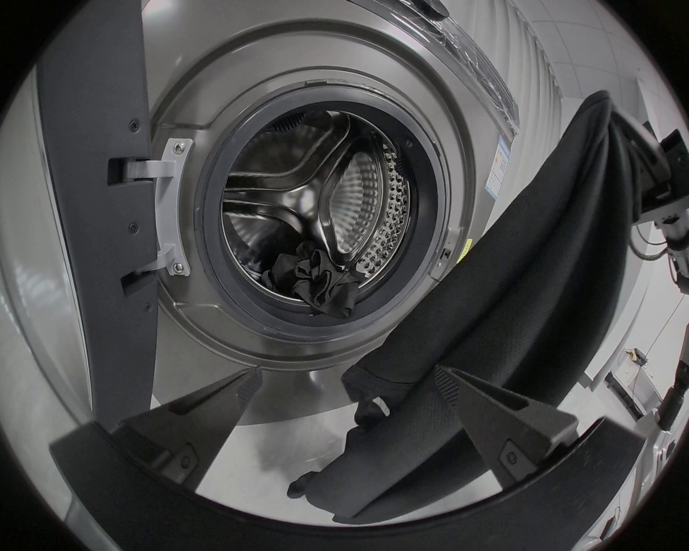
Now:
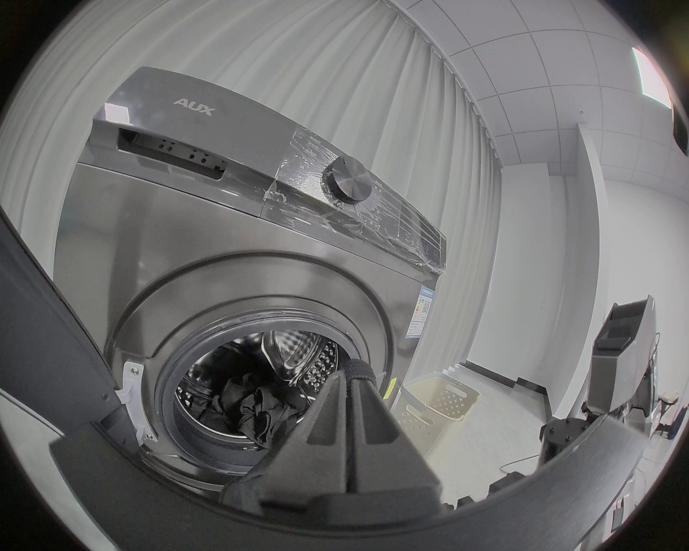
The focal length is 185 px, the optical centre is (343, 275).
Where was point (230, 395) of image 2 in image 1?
[282, 265]
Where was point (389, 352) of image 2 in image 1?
[468, 199]
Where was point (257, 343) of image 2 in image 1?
[312, 215]
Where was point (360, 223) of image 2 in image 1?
[442, 35]
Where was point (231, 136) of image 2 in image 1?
out of view
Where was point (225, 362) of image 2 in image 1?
[276, 237]
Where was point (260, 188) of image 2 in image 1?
out of view
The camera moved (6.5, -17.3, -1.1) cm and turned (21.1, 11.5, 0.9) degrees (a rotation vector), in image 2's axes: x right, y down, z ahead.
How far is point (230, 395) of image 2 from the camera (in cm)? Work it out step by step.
In image 1: (282, 265)
Lens distortion: too large to triangulate
Estimated depth: about 35.8 cm
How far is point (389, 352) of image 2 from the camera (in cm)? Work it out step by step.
In image 1: (468, 199)
Lens distortion: too large to triangulate
Estimated depth: about 34.0 cm
